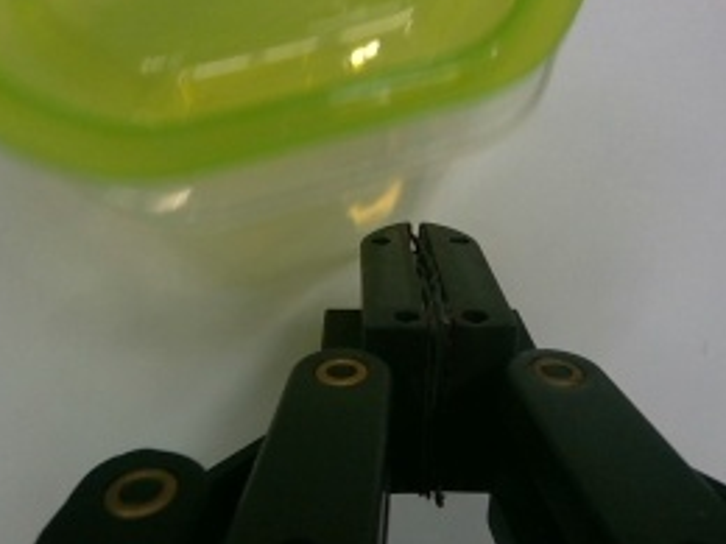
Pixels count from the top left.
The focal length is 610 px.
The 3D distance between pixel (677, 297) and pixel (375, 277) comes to 8 cm.
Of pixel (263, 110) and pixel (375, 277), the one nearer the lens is pixel (375, 277).
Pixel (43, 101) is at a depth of 14 cm.
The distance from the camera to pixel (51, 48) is 16 cm.
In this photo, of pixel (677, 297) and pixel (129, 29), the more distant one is pixel (129, 29).
